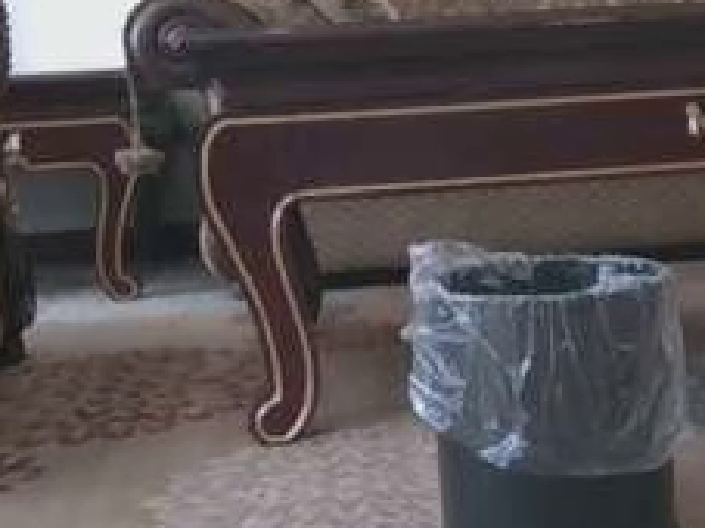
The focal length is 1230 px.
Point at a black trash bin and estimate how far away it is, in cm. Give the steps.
Position in the image: (545, 355)
Edges: (423, 419), (684, 419)
Size in the image = 684 - 423 = 261 px
Physical size ≈ 22.1 cm
Distance = focal length · physical size / size in the image = 1230 · 22.1 / 261 = 104.1 cm
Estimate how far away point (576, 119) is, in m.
1.509
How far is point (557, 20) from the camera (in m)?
1.446
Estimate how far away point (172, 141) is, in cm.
296.2
